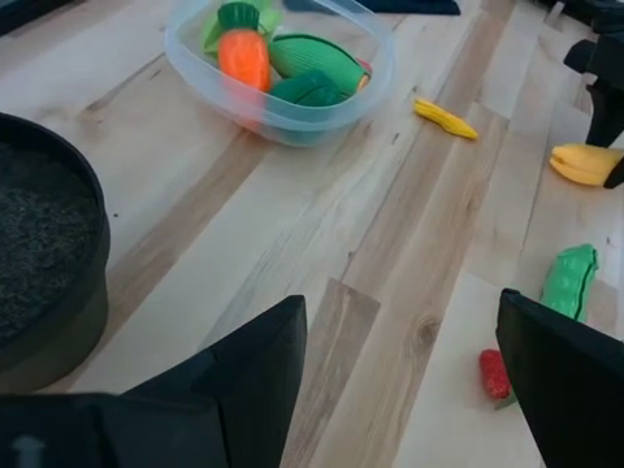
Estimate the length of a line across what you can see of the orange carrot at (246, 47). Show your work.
Actual span ≈ 3.7 cm
Edges: (217, 47), (267, 47)
Span in pixels = 267 - 217 = 50 px
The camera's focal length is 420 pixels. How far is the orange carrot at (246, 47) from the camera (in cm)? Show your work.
Distance = focal length · actual span / span in pixels = 420 · 3.7 / 50 = 31.1 cm
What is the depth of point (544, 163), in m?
0.417
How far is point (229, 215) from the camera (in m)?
0.299
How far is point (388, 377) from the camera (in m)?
0.267
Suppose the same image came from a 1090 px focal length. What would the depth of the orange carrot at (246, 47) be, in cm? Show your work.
Distance = focal length · actual span / span in pixels = 1090 · 3.7 / 50 = 80.7 cm
